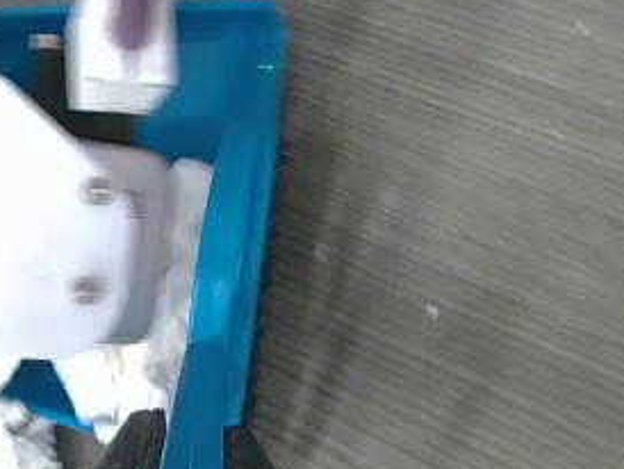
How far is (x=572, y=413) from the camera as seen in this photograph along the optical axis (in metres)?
0.228

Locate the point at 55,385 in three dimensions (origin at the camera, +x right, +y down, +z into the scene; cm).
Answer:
(-7.7, 4.5, 26.0)

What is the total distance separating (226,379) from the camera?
0.457 feet

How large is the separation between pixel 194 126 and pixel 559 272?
9.9 centimetres

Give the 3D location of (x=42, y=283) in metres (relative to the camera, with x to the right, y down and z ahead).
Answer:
(-0.053, 0.009, 0.170)

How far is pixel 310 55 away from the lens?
0.833 feet

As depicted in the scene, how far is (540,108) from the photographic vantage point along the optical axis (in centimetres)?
23.4

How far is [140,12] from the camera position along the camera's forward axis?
0.153m

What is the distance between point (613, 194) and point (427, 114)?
5.1 cm

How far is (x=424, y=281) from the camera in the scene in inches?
9.50

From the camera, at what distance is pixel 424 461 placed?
0.784ft

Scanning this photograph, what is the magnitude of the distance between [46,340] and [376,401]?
0.104 m

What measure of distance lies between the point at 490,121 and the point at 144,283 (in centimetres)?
10.4

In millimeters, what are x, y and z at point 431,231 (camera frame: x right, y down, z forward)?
(31, 0, 241)

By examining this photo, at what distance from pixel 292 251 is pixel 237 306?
95 mm

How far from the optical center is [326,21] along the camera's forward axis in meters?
0.253

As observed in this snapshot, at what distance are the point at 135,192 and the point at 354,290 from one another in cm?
8.5

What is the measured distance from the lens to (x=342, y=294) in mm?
248
